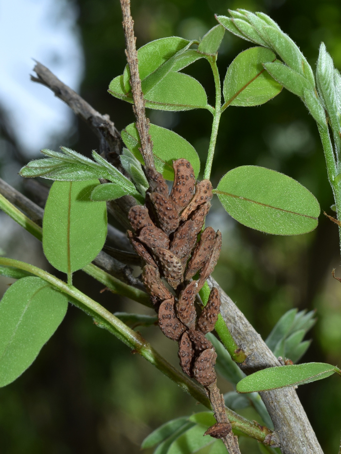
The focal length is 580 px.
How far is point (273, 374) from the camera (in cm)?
9.1
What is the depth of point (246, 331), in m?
0.10
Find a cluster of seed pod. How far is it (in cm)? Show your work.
Location: (180, 262)
Opposite edges: (173, 162), (198, 382)
Size in pixels = sqrt((198 - 173)^2 + (382 - 162)^2) = 221 px
Real size: about 3.3 cm
Depth = focal length * real size / size in pixels = 580 * 3.3 / 221 = 8.7 cm
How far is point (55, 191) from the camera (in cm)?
10.2
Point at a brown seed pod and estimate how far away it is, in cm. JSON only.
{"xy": [182, 184], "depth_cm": 8.7}
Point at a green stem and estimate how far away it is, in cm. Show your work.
Location: (215, 118)
Opposite edges: (208, 179), (215, 56)
Size in pixels = sqrt((215 - 208)^2 + (179 - 56)^2) = 123 px
Real size: about 2.1 cm
Depth = focal length * real size / size in pixels = 580 * 2.1 / 123 = 9.9 cm
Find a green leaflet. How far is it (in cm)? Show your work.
Location: (268, 201)
Opposite edges: (219, 183), (316, 218)
Size in pixels = sqrt((316 - 219)^2 + (218 - 183)^2) = 103 px
Real size: about 1.8 cm
Depth = focal length * real size / size in pixels = 580 * 1.8 / 103 = 10.1 cm
